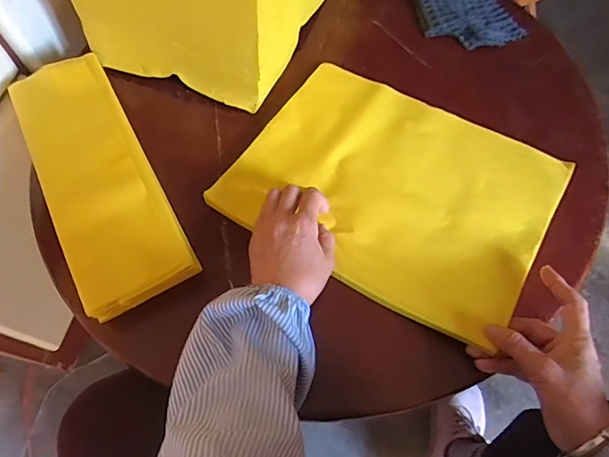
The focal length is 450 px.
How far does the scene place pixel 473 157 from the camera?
547 mm

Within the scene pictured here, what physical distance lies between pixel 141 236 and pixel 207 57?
23.7cm

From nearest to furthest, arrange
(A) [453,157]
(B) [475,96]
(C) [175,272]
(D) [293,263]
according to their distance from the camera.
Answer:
(D) [293,263], (C) [175,272], (A) [453,157], (B) [475,96]

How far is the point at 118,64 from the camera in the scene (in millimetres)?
633

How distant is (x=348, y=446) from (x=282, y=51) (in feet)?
2.401

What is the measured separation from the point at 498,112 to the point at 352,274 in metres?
0.317

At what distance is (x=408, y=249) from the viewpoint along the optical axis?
1.660 feet

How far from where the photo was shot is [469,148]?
0.549 metres

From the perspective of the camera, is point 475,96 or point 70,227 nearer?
point 70,227

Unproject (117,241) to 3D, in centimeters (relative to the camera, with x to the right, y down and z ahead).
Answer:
(-20.1, 1.3, 47.8)

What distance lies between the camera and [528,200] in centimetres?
52.3

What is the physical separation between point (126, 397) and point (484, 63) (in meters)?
0.618

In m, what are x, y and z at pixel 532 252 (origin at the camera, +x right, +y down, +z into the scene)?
(0.249, 0.026, 0.486)

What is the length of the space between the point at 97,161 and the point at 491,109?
50.6 centimetres

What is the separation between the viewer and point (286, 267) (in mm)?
423

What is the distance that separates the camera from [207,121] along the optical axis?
0.601 meters

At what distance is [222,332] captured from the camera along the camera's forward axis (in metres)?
0.389

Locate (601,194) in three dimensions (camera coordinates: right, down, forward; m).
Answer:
(0.360, -0.041, 0.541)

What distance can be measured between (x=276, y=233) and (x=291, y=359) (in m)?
0.131

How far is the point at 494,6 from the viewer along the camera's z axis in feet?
2.229

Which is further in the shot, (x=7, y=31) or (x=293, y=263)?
(x=7, y=31)

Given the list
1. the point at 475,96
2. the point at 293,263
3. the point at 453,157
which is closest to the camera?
the point at 293,263

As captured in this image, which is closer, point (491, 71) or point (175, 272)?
point (175, 272)
